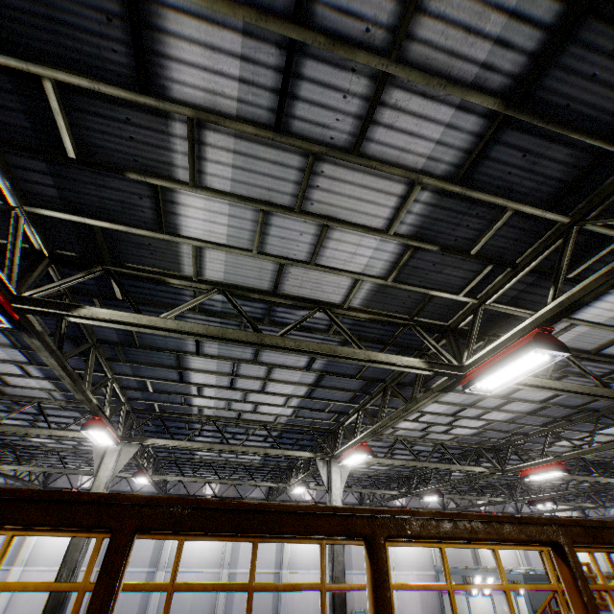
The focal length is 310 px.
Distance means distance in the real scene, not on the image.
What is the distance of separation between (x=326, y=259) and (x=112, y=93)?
3.37 m

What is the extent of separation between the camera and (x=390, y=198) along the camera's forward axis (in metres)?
4.21

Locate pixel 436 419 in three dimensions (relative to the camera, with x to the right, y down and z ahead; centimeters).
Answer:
(478, 415, 1130)

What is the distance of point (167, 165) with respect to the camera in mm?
3910

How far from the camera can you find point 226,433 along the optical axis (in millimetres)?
12984

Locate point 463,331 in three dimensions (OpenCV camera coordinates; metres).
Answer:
(3.34, 0.52, 6.54)

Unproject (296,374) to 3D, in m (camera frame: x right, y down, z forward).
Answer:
(-0.28, 1.89, 8.58)

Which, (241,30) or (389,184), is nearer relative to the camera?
(241,30)

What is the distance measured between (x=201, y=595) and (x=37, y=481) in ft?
43.3

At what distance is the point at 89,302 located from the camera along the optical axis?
6191mm

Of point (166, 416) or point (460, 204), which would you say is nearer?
point (460, 204)

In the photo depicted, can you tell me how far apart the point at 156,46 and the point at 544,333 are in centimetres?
594

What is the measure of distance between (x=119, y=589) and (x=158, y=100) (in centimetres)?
398

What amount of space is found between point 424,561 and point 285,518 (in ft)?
100

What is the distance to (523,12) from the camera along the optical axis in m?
2.74

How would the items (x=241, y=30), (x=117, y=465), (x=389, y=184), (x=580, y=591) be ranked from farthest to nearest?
(x=117, y=465) → (x=389, y=184) → (x=241, y=30) → (x=580, y=591)

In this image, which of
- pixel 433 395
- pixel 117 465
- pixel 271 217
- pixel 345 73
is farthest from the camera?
pixel 117 465

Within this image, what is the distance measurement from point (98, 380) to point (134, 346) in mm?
2984

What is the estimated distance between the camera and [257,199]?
426cm

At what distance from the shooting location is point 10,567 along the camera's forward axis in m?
18.0

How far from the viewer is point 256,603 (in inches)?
779

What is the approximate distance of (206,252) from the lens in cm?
507

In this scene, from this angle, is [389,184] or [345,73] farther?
[389,184]
